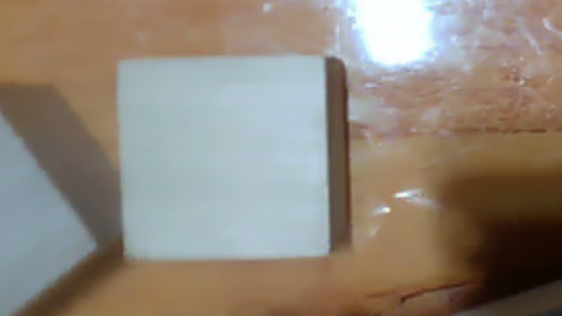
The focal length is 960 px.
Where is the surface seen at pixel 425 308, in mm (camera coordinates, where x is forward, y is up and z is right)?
(273, -43, 41)

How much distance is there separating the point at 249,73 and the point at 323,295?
0.08 meters

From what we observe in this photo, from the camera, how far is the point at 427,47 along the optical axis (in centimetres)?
26.8

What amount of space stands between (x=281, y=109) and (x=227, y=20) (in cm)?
6.0

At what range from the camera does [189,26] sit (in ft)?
0.91

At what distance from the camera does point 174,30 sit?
0.911 ft

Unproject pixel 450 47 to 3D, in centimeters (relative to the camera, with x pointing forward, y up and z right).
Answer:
(26.7, 3.1, 4.8)

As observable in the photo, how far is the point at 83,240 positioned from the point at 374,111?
3.52 inches

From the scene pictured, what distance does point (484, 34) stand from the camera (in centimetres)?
26.5

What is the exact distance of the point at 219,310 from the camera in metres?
0.28

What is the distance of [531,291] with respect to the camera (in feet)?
0.85

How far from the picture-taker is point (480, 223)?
10.58 inches

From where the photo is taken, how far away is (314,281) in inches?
10.89

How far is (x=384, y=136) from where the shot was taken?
0.27 meters

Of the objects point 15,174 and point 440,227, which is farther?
point 440,227

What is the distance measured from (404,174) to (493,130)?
28 mm

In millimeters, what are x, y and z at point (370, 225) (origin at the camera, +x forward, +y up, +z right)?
(273, -19, 25)

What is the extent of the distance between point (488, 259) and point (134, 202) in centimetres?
10.3
